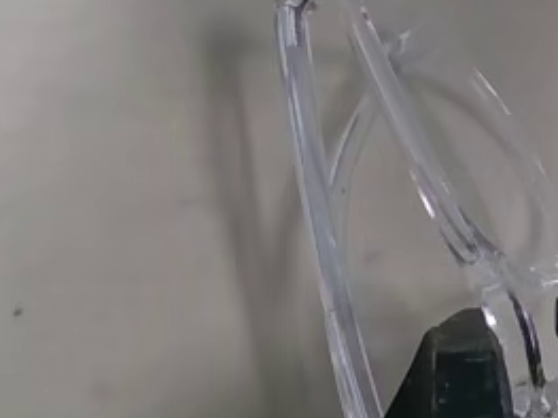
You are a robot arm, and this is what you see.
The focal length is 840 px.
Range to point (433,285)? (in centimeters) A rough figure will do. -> 13 centimeters
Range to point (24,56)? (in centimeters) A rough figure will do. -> 15 centimeters
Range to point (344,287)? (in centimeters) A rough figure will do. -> 13 centimeters
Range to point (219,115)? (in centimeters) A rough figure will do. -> 14 centimeters
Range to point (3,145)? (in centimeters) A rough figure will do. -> 14 centimeters
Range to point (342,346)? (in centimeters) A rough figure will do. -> 12 centimeters
